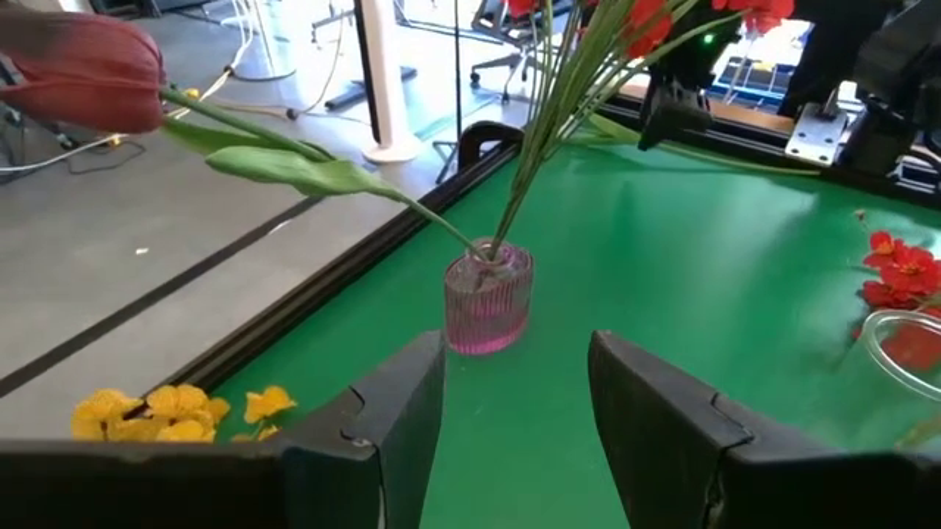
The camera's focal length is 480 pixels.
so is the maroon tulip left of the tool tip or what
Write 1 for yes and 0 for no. 1
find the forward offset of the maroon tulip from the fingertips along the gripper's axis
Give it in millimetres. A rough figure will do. 68mm.
